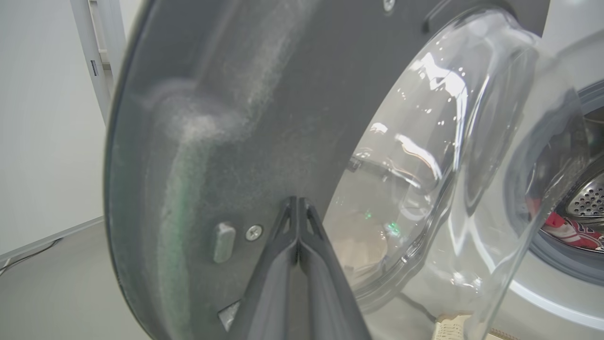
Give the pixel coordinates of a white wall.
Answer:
(47, 118)

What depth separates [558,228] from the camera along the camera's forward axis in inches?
13.80

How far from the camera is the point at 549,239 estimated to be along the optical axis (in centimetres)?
33.9

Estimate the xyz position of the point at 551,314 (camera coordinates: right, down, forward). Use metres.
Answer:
(0.408, 0.243, 0.350)

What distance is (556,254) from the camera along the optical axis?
339 mm

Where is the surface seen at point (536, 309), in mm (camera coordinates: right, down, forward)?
(392, 239, 363)

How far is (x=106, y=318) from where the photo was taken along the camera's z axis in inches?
18.53

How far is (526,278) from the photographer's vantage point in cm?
36.7

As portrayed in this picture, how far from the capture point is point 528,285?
36.5 centimetres

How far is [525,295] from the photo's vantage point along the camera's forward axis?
0.368 meters

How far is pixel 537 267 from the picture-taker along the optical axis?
1.176 ft
